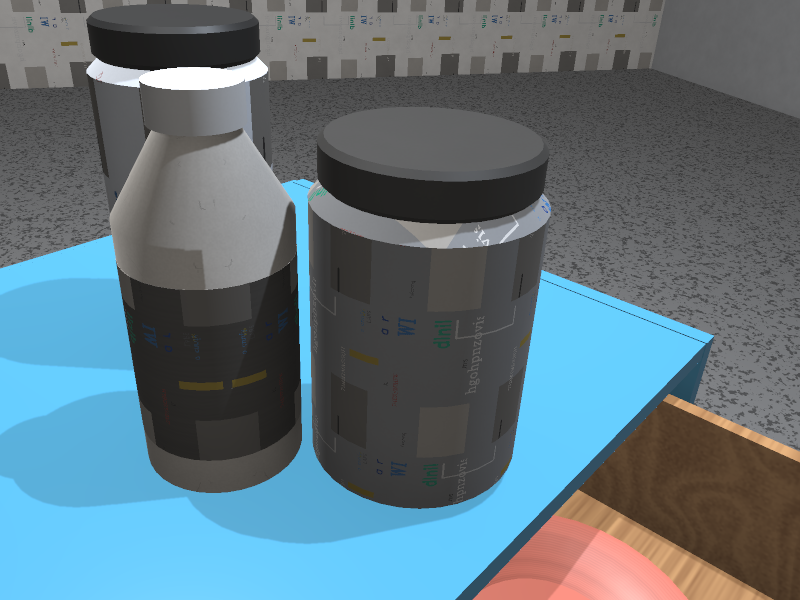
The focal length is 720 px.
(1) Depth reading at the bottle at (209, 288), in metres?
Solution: about 0.213 m
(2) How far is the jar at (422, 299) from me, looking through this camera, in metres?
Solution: about 0.202 m
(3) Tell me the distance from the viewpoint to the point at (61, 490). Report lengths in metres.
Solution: about 0.250 m
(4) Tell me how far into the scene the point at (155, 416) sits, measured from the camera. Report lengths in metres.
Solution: about 0.242 m
